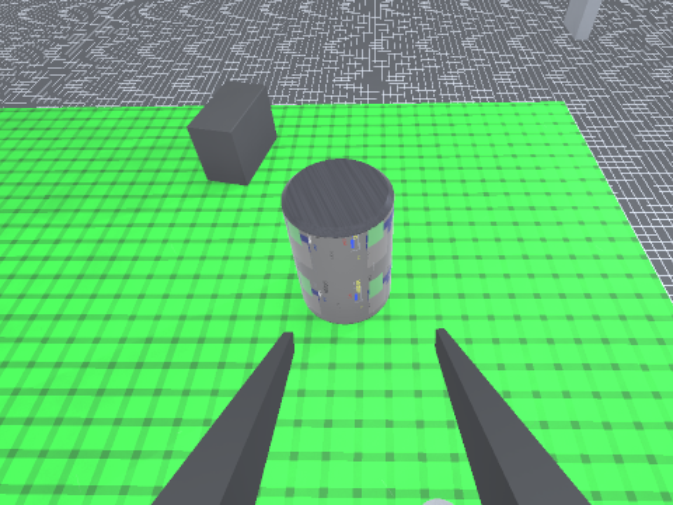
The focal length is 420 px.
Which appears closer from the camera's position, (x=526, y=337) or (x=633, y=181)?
(x=526, y=337)

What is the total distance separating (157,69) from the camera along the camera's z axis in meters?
2.29

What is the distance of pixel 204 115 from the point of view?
42.0 centimetres

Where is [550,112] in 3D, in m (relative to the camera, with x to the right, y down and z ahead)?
(0.265, -0.172, 0.501)

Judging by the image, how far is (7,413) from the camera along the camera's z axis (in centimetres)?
31.1

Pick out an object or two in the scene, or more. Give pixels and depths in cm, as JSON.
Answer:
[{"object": "can", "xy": [341, 237], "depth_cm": 25.2}, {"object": "box", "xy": [234, 132], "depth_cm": 40.6}]

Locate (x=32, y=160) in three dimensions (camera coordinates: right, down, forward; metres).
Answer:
(-0.344, -0.105, 0.505)

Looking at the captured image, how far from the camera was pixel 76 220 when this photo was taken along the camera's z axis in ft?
1.43

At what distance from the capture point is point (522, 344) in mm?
310

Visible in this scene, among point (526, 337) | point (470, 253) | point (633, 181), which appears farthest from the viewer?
point (633, 181)

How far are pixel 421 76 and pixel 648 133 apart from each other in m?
1.05

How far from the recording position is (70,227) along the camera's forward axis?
1.406 ft

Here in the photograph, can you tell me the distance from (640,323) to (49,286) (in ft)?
1.61

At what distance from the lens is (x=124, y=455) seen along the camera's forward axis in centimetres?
28.5

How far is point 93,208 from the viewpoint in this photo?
445mm

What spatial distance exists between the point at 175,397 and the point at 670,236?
5.238 ft

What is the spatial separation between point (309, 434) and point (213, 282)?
157mm

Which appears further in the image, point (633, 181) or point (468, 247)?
point (633, 181)
